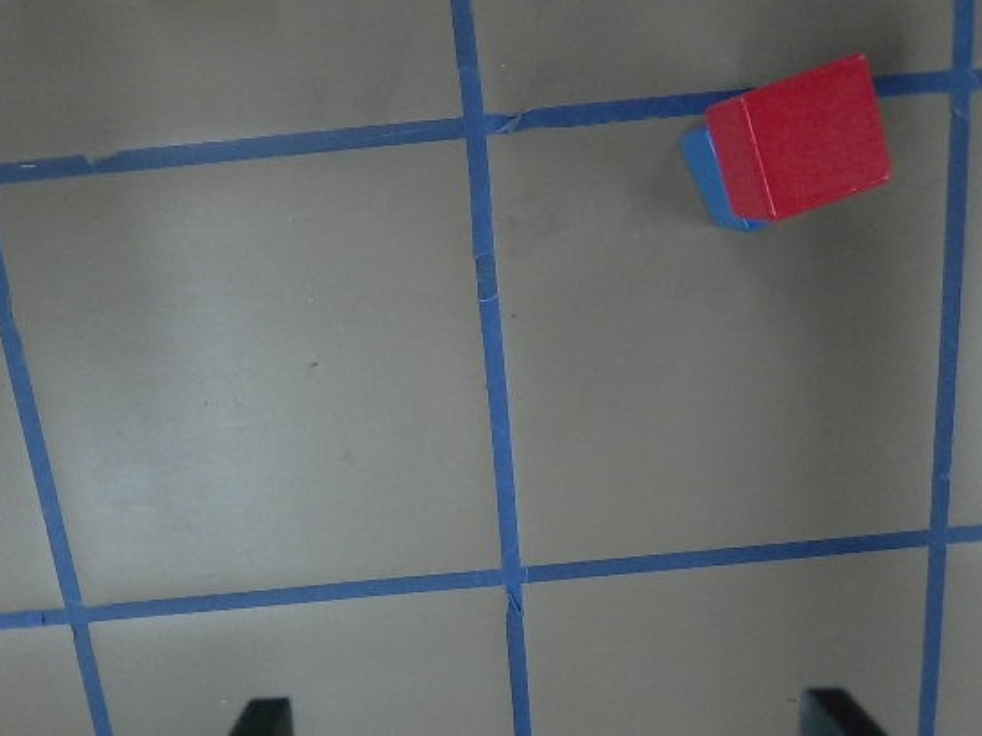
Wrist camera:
Q: Does the end effector need a leftward or rightward shift to align with the blue block at (x=706, y=176)?
A: right
Q: What's the end-effector-frame vertical offset between the gripper's line and the red block at (x=801, y=135)?
A: up 145 millimeters
Q: Checking alignment with the red block at (x=801, y=135): does the arm go left or right?
A: right
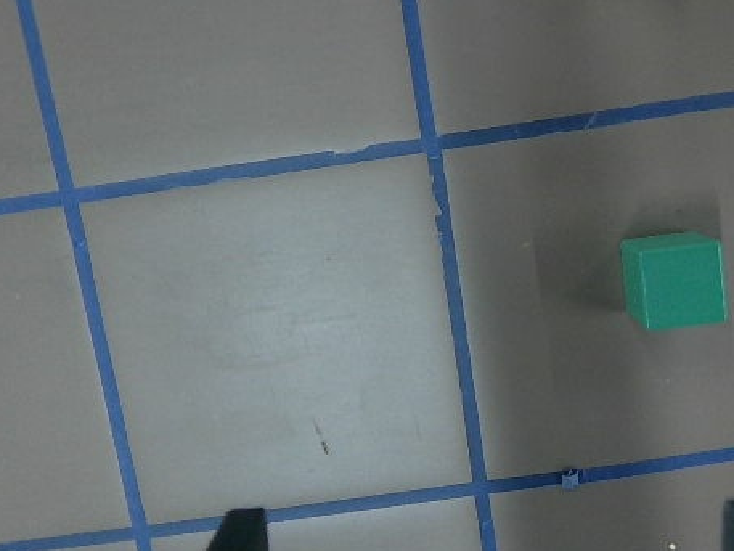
Q: Does the end effector need a leftward or rightward shift to align with the green cube at (x=673, y=281)?
A: right
Q: What's the end-effector-frame vertical offset between the gripper's line and the green cube at (x=673, y=281)?
A: up 9 millimeters
